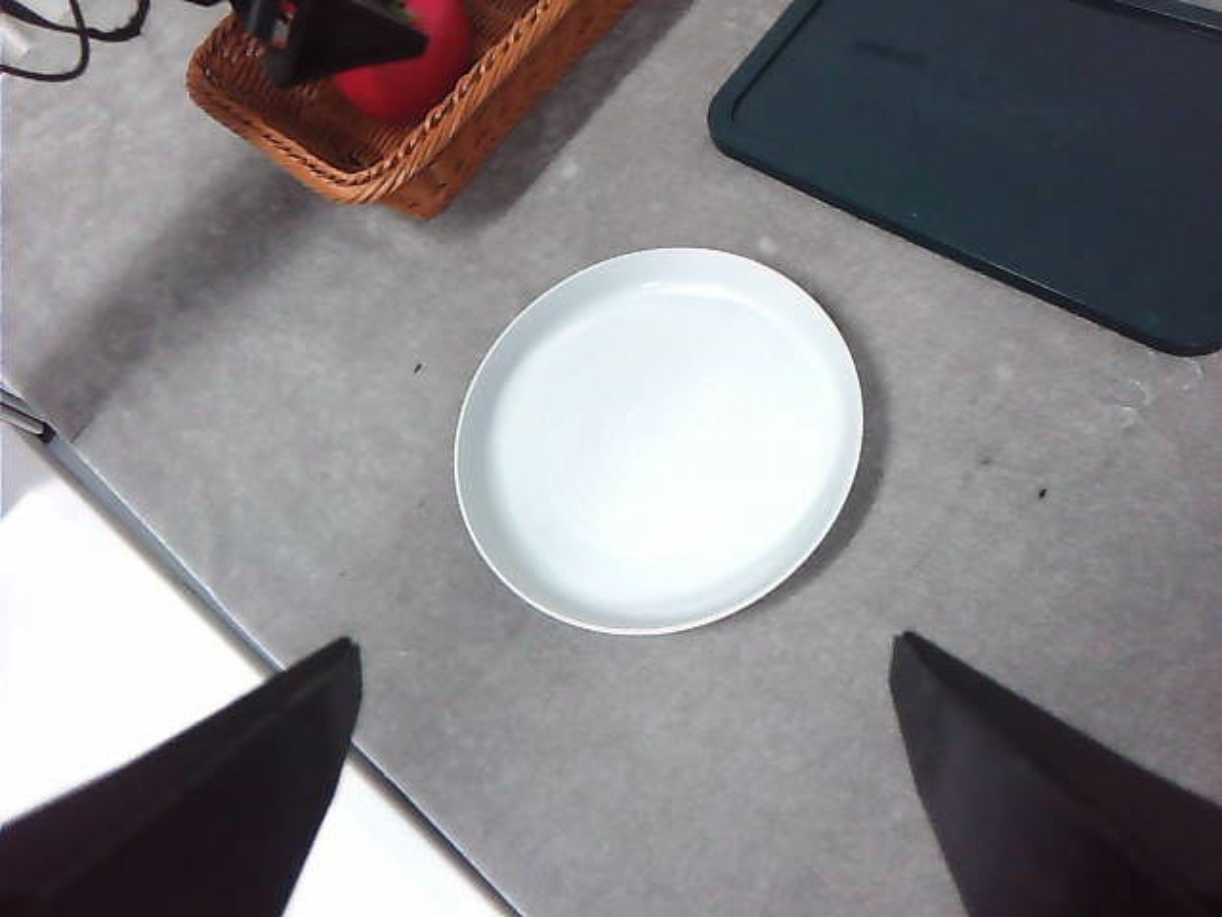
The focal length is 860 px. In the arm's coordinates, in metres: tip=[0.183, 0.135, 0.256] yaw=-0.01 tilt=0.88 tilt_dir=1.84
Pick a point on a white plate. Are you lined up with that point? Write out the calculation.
White plate: at (659, 444)
Going straight down, the gripper lands at: (813, 805)
Error right in the image ≈ -0.055 m
Error up in the image ≈ 0.152 m
Image right, in the arm's axes = (cos(yaw), sin(yaw)) = (cos(-0.01), sin(-0.01)) = (1.000, -0.010)
Image up, in the arm's axes = (-sin(yaw), cos(yaw)) = (0.010, 1.000)
Move = error right × image right + error up × image up = -0.055 × (1.000, -0.010) + 0.152 × (0.010, 1.000) = (-0.053, 0.153) m
Target = tip + move = (0.183, 0.135) + (-0.053, 0.153) = (0.130, 0.288) m
Length of the move = √((-0.053)² + 0.153²) = 0.162 m
Lined up (within 0.02 m)? 0.162 ≥ 0.02, so no
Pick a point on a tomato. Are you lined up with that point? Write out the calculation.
Tomato: at (396, 90)
Going straight down, the gripper lands at: (813, 805)
Error right in the image ≈ -0.187 m
Error up in the image ≈ 0.359 m
Image right, in the arm's axes = (cos(yaw), sin(yaw)) = (cos(-0.01), sin(-0.01)) = (1.000, -0.010)
Image up, in the arm's axes = (-sin(yaw), cos(yaw)) = (0.010, 1.000)
Move = error right × image right + error up × image up = -0.187 × (1.000, -0.010) + 0.359 × (0.010, 1.000) = (-0.183, 0.361) m
Target = tip + move = (0.183, 0.135) + (-0.183, 0.361) = (0.000, 0.496) m
Length of the move = √((-0.183)² + 0.361²) = 0.405 m
Lined up (within 0.02 m)? 0.405 ≥ 0.02, so no
